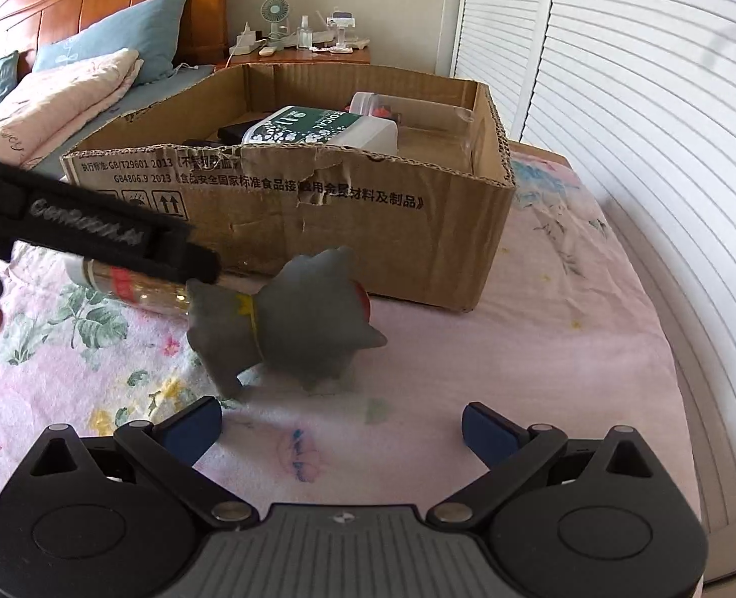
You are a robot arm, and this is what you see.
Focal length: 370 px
depth to point 215,444: 13.6 cm
point 375,197 depth (from camera): 15.0 cm
point 433,35 observed depth: 118.9 cm
point 527,391 camera distance: 16.2 cm
distant one of point 352,165, point 622,310: point 622,310
point 360,208 z distance from camera: 15.5 cm
